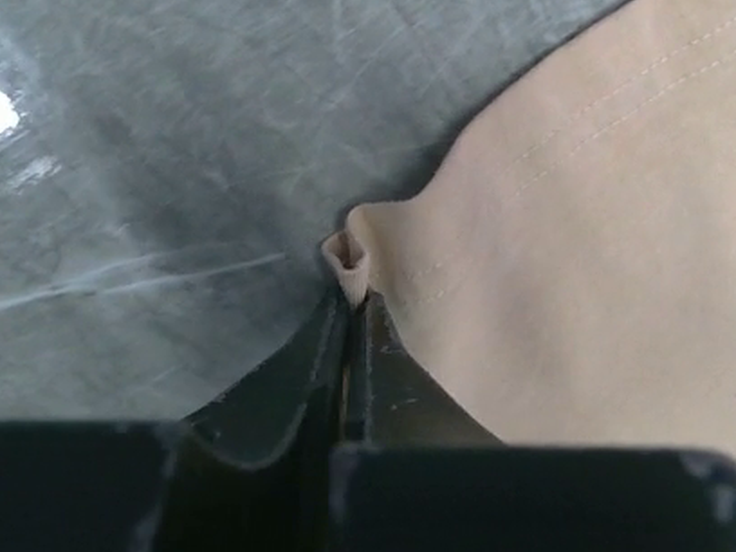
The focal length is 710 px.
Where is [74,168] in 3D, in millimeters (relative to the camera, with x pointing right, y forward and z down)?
(-53, 128, -20)

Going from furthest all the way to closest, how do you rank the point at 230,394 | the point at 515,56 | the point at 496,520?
1. the point at 515,56
2. the point at 230,394
3. the point at 496,520

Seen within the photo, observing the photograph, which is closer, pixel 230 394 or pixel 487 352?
pixel 230 394

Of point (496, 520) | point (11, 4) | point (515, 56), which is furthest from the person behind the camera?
point (515, 56)

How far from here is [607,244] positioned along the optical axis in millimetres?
168

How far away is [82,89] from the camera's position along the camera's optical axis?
0.12 metres

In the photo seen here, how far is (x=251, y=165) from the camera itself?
137 millimetres

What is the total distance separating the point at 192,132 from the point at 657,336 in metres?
0.13

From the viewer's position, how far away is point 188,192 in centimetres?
13.6

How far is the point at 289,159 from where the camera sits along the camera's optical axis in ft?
0.46

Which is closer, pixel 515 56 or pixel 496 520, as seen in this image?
pixel 496 520

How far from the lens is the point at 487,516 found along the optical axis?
1.27 inches

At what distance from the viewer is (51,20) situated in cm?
11.8

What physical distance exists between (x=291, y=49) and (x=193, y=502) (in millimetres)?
105

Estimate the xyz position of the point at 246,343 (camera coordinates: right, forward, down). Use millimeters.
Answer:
(-26, 151, 14)

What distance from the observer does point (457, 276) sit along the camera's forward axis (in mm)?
159

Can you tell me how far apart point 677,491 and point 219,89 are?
0.376 feet

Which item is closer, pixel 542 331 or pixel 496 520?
pixel 496 520

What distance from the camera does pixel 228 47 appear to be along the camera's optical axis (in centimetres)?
12.7

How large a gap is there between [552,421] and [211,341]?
0.09 meters

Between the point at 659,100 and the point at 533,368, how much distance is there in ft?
0.23

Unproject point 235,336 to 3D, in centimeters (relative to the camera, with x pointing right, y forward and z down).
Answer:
(-2.8, 15.0, 1.2)

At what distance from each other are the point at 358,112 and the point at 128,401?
0.08m
